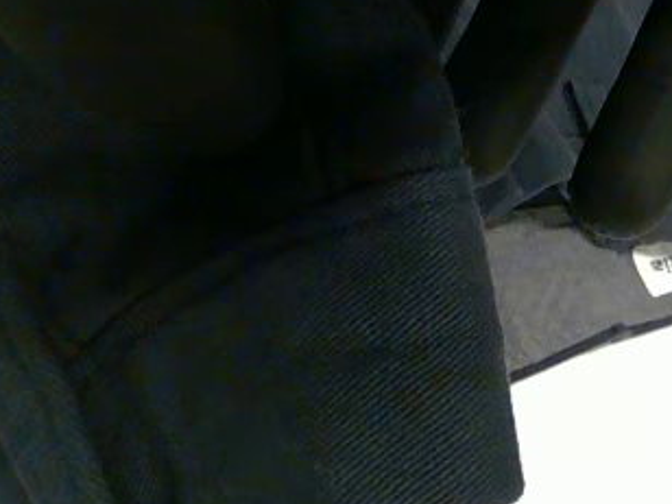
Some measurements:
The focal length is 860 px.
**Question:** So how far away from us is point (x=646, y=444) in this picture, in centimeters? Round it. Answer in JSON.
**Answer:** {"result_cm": 25}

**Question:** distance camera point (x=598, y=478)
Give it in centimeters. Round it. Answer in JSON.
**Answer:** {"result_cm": 23}

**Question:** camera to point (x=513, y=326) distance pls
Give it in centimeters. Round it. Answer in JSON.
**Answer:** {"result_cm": 23}

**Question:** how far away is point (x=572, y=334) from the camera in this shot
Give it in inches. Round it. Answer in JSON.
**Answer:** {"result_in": 10}

